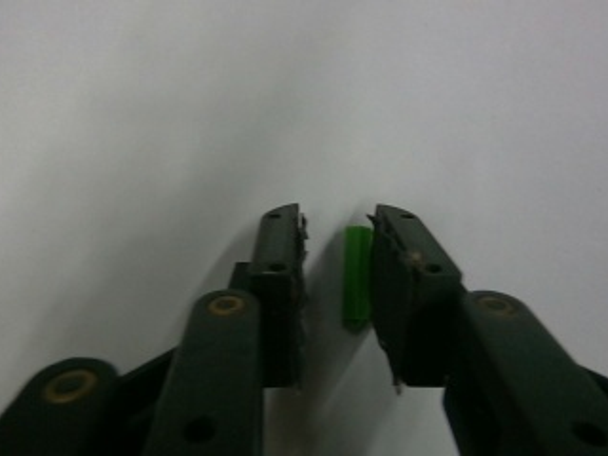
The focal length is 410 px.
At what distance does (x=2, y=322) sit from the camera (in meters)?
0.11

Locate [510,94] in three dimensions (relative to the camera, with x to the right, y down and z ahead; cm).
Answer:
(6.1, -4.0, 12.2)

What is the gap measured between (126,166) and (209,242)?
3.2 centimetres

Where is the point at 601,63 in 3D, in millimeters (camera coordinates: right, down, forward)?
(90, -50, 125)

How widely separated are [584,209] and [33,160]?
0.513 ft

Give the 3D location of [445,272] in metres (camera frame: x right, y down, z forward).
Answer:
(0.024, 0.008, 0.070)

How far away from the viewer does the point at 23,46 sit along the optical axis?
0.12m

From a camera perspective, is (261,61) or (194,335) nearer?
(194,335)

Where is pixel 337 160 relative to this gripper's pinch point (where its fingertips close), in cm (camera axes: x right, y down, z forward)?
(0.1, -2.7, 0.3)

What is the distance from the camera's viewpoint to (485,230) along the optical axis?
0.381 feet

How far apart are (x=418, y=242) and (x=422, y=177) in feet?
0.14

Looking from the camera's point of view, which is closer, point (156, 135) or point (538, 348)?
point (538, 348)

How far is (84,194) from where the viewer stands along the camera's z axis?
112mm

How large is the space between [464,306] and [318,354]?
0.05 meters

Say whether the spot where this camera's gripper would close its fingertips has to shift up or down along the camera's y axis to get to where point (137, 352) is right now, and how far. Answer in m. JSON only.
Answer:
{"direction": "down", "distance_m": 0.025}

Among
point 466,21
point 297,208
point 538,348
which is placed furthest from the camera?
point 466,21

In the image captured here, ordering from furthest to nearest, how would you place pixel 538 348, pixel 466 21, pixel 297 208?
pixel 466 21
pixel 297 208
pixel 538 348

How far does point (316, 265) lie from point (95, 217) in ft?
0.20

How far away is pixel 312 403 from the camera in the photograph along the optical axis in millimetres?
107

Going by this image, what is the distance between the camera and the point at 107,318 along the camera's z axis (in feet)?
0.35

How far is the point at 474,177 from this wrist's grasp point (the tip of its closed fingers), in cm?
4.6

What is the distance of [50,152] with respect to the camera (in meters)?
0.11

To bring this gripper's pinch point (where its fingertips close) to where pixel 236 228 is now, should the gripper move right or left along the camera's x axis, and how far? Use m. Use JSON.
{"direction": "left", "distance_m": 0.026}

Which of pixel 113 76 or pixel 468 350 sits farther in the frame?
pixel 113 76

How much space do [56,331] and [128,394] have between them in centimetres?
5.9

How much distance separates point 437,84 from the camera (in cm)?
12.2

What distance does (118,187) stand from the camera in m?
0.11
